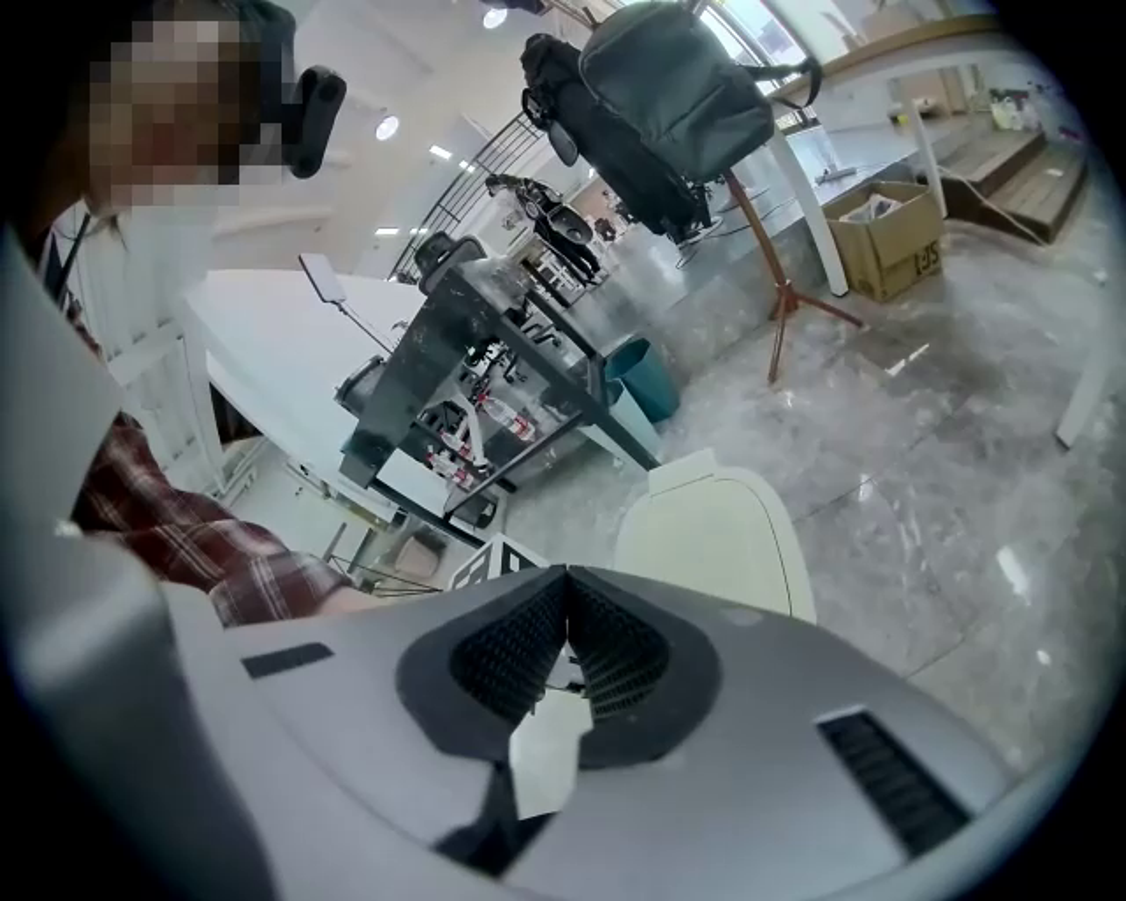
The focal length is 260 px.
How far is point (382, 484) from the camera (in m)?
1.01
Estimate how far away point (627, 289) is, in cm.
159.7
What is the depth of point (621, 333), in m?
1.15
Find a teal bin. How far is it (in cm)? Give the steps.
Pixel: (662, 393)
Edge pixels: (615, 350), (675, 409)
Size in the image = √((675 - 615)² + (409 - 350)²) = 84 px
True size ≈ 34.9 cm
Distance from the camera = focal length · true size / size in the image = 260 · 34.9 / 84 = 108.0 cm
